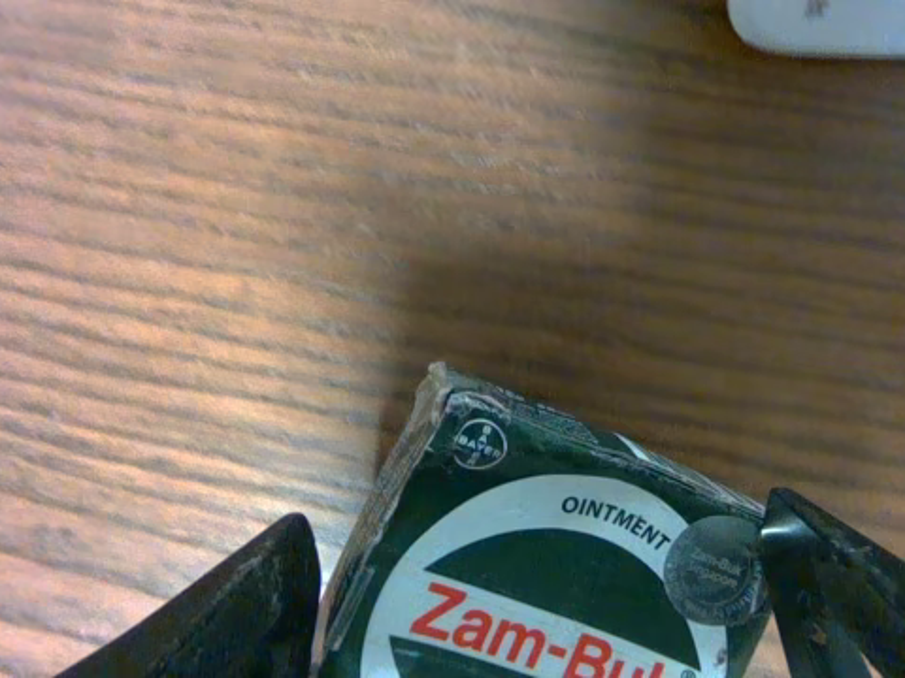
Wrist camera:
Prompt: Starting from the current fingertip position, how should the arm move in the gripper frame to reach the green packet at 549,556?
Response: right by 0.4 cm, up by 1.0 cm and back by 0.9 cm

